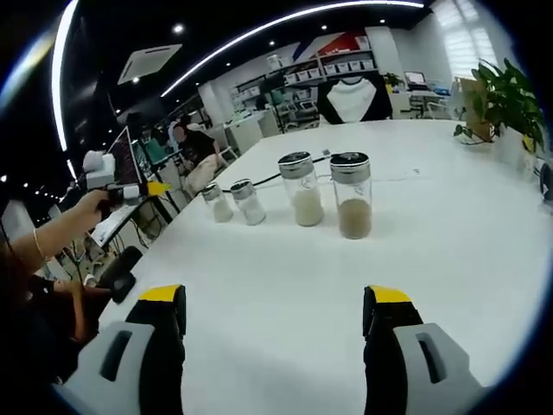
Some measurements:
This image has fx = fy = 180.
(1) What's the depth of pixel 165,70 in this frame? Round it.
Solution: 2.8 meters.
(2) Please estimate how far pixel 314,54 lies from pixel 165,70. Round it.
Solution: ~3.7 meters
(3) How far is pixel 298,51 located from pixel 284,290? Round it.
Solution: My estimate is 5.4 meters.
(4) How far does the camera sit from pixel 209,173? Round it.
Solution: Its depth is about 1.9 meters.
(5) Is pixel 284,290 nearer the camera than pixel 163,79 is? Reply YES or NO.
Solution: YES
(6) Tell me if pixel 314,54 is beyond 6.3 meters from the camera. Reply YES or NO.
Solution: NO
(7) Under 2 meters from the camera, pixel 290,125? Reply YES or NO.
Solution: NO
(8) What's the range from the camera to pixel 298,51? Round it.
Solution: About 3.5 meters from the camera.
